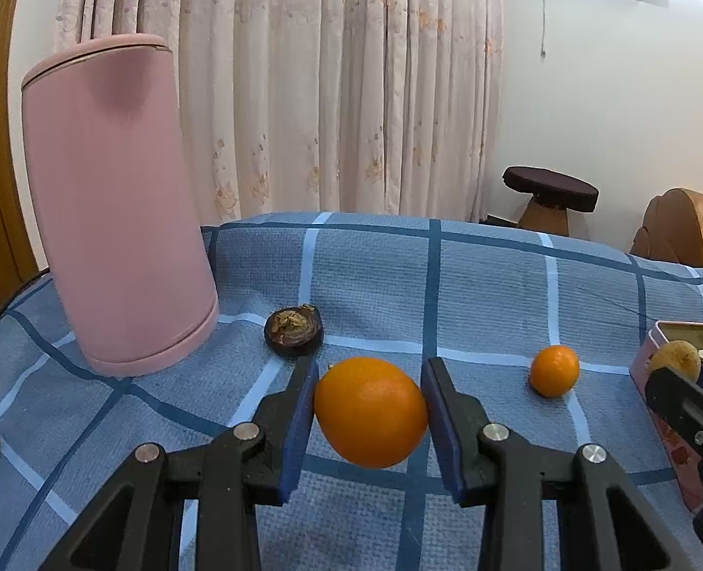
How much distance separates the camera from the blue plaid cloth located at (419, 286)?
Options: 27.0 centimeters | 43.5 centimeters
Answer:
27.0 centimeters
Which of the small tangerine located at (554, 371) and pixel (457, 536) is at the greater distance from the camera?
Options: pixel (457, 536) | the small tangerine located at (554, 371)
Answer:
the small tangerine located at (554, 371)
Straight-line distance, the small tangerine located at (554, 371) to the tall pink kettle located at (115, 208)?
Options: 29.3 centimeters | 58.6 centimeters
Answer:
29.3 centimeters
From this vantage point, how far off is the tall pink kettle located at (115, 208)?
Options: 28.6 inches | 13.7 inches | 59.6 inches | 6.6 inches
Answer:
6.6 inches
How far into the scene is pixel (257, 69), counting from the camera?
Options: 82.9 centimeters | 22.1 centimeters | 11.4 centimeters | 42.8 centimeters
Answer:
82.9 centimeters
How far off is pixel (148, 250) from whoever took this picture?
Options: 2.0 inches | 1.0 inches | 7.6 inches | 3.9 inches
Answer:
7.6 inches
